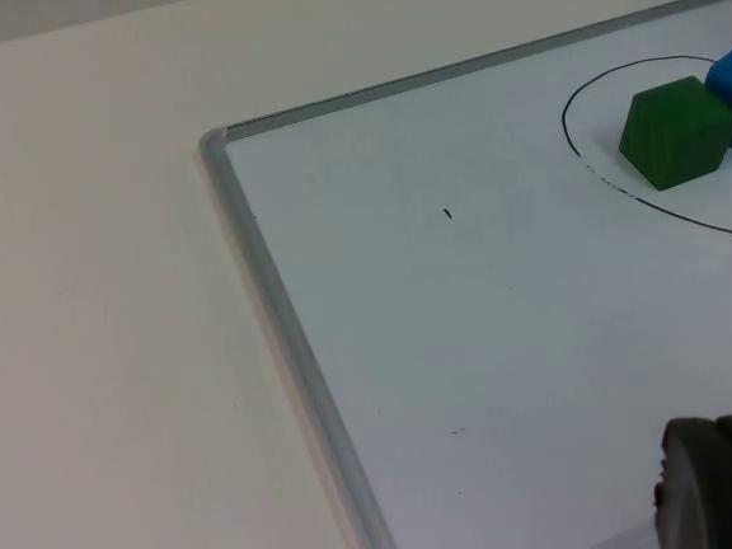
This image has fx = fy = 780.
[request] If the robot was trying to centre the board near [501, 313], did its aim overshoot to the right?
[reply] no
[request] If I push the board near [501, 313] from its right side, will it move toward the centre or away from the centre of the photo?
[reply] toward the centre
